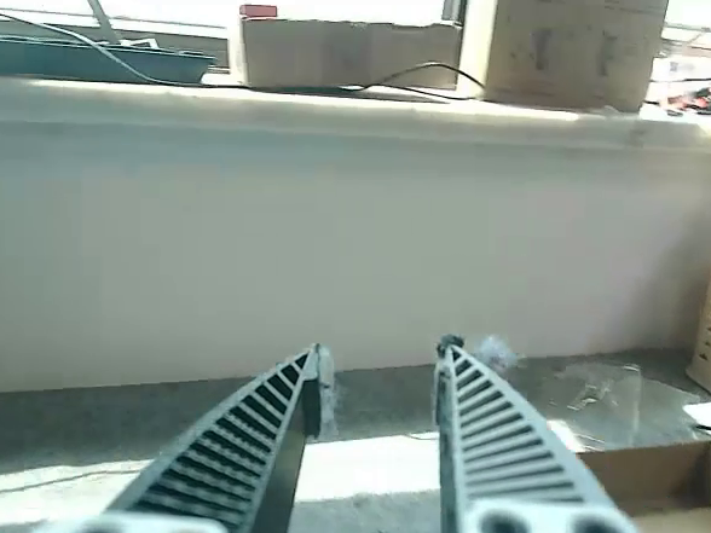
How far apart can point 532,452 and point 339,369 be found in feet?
1.617

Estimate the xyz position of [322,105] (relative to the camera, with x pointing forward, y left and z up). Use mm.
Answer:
(433, 26, 127)

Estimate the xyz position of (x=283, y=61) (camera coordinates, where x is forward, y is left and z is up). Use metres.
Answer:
(0.441, 0.058, 0.165)

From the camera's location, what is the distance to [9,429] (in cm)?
45.4

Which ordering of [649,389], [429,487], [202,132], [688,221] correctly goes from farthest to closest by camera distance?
[688,221] → [649,389] → [202,132] → [429,487]

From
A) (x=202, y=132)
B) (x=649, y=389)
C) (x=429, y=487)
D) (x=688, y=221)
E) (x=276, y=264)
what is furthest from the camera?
(x=688, y=221)

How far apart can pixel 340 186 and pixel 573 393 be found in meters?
0.306

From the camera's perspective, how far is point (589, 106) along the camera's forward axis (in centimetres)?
55.7

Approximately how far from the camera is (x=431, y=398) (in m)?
0.535

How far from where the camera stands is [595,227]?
584 mm

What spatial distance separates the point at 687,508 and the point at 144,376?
474mm

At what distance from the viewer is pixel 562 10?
0.518m

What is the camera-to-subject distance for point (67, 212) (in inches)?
17.75

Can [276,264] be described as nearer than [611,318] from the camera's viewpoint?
Yes

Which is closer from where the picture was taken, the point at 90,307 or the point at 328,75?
the point at 328,75

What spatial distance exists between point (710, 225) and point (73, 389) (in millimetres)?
694

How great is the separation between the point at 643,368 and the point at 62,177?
0.618 m

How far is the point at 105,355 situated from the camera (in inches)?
19.85

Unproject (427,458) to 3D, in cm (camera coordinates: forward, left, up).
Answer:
(45.4, -6.0, -16.1)

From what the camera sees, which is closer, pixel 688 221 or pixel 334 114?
pixel 334 114

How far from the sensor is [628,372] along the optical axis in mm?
533

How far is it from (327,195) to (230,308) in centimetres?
14.1

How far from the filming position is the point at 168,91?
0.416m
